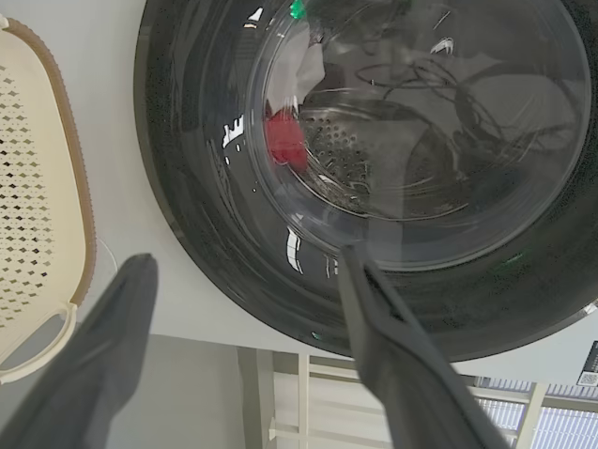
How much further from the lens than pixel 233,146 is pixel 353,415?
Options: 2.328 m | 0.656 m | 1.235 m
1.235 m
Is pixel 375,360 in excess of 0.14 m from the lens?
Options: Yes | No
No
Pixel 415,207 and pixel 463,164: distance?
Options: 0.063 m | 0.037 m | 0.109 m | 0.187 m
0.063 m
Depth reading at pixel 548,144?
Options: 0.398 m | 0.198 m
0.398 m
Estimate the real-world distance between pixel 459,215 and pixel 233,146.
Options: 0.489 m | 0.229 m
0.229 m
